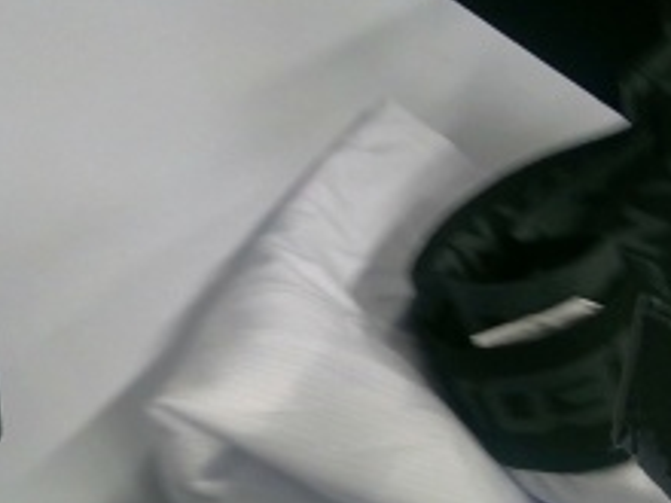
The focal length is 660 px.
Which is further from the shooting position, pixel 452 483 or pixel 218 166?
pixel 218 166

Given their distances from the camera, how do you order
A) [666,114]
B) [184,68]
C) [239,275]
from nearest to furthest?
[239,275] < [666,114] < [184,68]

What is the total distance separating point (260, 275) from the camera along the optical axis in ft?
0.597

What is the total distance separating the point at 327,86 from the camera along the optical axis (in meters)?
0.309

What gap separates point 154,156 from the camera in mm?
222

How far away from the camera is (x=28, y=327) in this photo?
0.158 metres

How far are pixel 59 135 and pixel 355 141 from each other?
0.128 metres

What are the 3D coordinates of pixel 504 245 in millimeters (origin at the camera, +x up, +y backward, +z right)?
(2, -203, 49)

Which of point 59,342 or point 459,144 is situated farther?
point 459,144

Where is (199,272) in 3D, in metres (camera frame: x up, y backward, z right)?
(-0.007, -0.198, -0.041)

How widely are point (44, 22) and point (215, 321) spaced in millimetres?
153

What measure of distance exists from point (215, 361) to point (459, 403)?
65 millimetres

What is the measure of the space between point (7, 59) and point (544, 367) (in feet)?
0.636

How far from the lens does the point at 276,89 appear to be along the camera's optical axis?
0.287m

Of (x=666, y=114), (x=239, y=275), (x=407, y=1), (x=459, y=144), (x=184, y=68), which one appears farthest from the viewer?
(x=407, y=1)

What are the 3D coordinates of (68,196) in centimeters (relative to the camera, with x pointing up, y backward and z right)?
(1.7, -19.1, -8.0)

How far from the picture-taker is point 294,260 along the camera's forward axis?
21.1cm

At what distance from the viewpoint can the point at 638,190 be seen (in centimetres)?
21.2

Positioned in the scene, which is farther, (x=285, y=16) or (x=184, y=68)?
(x=285, y=16)

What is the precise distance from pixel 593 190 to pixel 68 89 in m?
0.174

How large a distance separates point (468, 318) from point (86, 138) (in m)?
0.132

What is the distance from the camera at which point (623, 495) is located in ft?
0.540

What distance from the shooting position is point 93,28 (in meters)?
0.253
